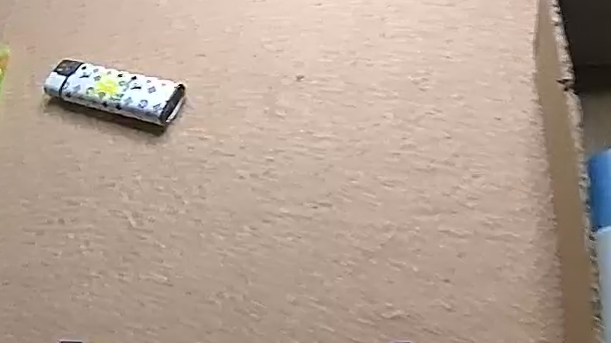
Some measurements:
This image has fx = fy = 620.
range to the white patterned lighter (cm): 29
